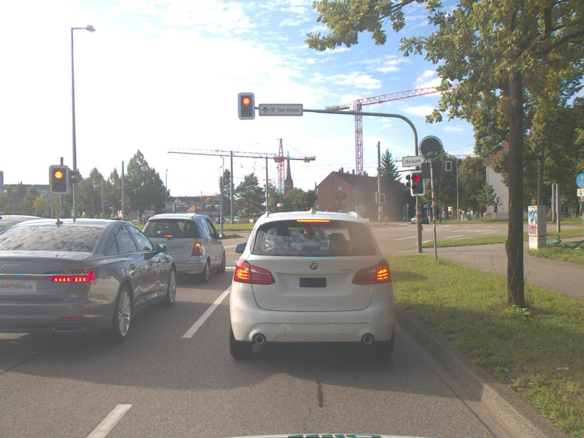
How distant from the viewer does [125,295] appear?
7141mm

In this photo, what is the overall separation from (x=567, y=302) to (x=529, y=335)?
8.14ft

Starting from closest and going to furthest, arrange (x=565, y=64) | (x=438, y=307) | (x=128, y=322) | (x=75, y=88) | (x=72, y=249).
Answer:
(x=72, y=249) → (x=128, y=322) → (x=438, y=307) → (x=565, y=64) → (x=75, y=88)

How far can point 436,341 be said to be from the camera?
6.80 metres

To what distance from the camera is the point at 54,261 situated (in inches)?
249

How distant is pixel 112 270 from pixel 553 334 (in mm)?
5009

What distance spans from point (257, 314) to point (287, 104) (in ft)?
61.0

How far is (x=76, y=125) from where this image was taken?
88.0 ft

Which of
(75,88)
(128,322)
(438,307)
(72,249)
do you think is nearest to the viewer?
(72,249)

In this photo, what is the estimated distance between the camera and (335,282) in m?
5.86

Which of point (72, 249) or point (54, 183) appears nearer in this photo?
point (72, 249)

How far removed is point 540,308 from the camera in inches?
318

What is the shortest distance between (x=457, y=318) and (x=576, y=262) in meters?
9.56

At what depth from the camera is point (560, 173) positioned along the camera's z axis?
33680 mm

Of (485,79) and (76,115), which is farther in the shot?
(76,115)

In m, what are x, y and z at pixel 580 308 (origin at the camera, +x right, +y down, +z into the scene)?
(4.01, 1.19, 8.11)

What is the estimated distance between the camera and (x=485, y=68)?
29.8ft

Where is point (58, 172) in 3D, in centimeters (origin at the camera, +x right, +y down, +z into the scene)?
(-826, -156, 2102)

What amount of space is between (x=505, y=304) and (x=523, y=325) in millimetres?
1046

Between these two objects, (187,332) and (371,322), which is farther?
(187,332)

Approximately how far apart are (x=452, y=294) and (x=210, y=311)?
4.07 meters

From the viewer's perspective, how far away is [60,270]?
625cm

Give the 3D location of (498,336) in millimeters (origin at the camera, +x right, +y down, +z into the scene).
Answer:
(2317, 1258, 6570)
